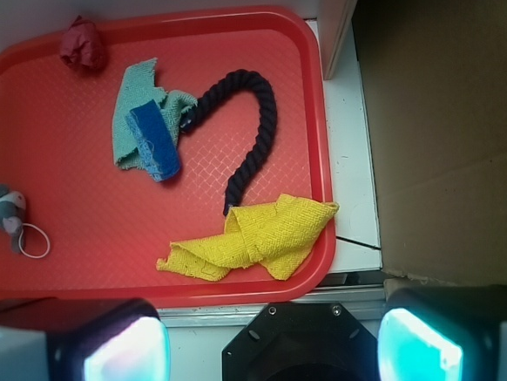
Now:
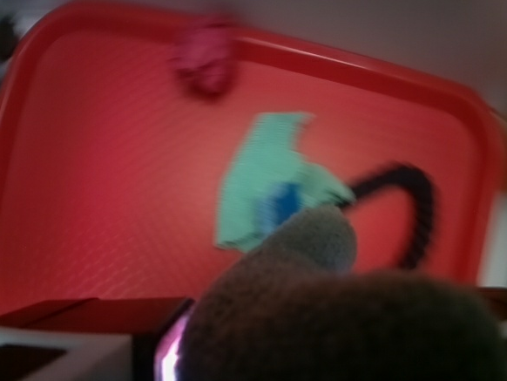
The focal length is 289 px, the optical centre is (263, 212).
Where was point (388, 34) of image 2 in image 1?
out of view
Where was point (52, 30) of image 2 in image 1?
out of view
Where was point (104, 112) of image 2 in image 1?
[27, 108]
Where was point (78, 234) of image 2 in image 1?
[23, 200]
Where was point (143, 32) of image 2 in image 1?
[43, 46]
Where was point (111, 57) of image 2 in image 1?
[26, 71]
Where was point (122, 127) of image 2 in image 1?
[40, 114]
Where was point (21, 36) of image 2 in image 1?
out of view
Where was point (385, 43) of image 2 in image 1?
out of view
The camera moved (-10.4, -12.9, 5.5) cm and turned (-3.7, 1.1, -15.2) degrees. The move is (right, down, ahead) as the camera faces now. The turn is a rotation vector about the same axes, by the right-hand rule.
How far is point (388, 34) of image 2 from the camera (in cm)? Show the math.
Match in image 1: out of view, so can't triangulate
Depth by eye ≈ 22.8 cm
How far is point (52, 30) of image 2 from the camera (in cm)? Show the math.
Match in image 1: out of view, so can't triangulate
Depth by eye ≈ 25.0 cm
